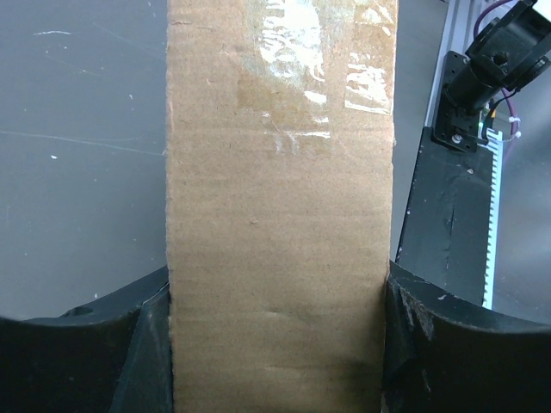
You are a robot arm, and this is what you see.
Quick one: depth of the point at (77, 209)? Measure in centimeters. Roughly 34.1cm from the viewpoint.
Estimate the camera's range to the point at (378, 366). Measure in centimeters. It's roughly 9.4cm from the lens.
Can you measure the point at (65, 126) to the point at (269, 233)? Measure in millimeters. 383mm
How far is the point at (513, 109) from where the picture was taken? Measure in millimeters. Around 546mm.
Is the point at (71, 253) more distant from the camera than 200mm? yes
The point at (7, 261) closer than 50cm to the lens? yes
